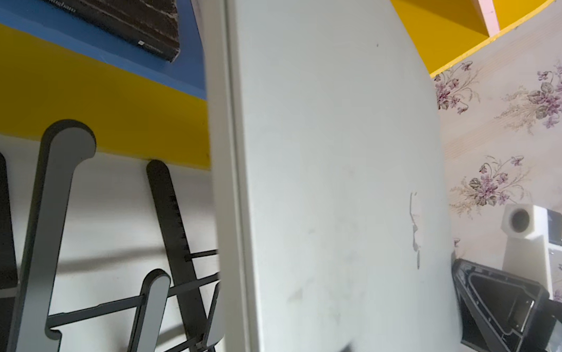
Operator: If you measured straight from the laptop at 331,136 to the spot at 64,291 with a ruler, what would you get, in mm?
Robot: Approximately 334 mm.
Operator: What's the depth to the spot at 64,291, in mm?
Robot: Approximately 334 mm.
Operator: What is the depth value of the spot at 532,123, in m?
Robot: Approximately 0.712 m.
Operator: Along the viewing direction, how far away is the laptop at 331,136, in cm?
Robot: Approximately 9.1 cm.
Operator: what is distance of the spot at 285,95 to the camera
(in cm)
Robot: Approximately 7.4 cm.
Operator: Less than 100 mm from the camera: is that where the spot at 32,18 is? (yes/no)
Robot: No.
